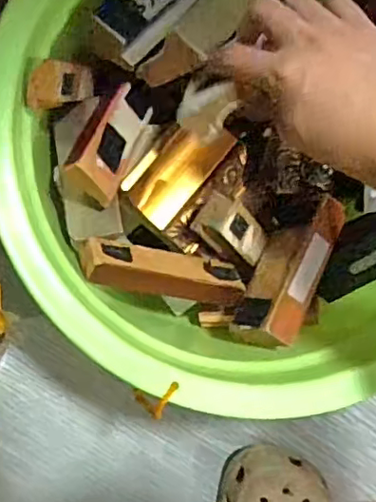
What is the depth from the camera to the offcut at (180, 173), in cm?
48.4
